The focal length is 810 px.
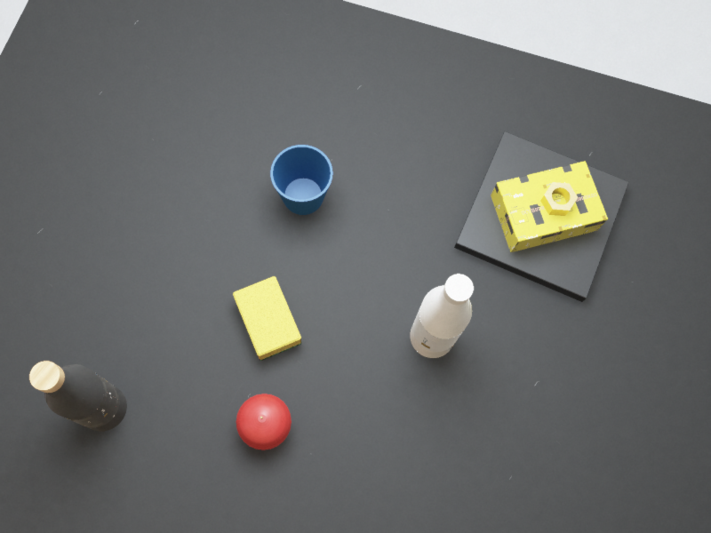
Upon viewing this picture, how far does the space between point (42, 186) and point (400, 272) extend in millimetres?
516

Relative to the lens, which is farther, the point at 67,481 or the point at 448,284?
the point at 67,481

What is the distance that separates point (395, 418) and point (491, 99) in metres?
0.49

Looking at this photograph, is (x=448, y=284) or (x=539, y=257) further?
(x=539, y=257)

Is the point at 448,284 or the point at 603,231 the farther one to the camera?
the point at 603,231

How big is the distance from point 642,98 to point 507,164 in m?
0.25

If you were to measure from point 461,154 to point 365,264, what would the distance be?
0.722 ft

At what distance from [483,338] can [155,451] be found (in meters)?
0.45

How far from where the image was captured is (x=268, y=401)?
3.283 ft

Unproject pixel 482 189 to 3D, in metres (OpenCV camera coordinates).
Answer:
(0.178, -0.108, 1.137)

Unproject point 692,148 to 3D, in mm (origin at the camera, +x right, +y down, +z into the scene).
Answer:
(496, -173, 1192)

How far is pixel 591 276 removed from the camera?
1103mm

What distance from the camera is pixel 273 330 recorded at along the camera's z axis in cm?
105.1

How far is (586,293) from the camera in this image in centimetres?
109.5

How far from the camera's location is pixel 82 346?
1070 mm

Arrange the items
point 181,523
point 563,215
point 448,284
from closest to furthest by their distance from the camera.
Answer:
point 448,284
point 181,523
point 563,215

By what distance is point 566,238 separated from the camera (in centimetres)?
111.9

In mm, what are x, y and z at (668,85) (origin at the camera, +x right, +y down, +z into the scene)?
(857, -495, 2220)

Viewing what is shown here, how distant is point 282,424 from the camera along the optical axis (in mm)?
994

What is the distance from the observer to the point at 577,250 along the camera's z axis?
43.86 inches

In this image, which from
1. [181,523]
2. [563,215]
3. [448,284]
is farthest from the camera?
[563,215]

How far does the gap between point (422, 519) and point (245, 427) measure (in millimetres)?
251

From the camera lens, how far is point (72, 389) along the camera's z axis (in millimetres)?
871
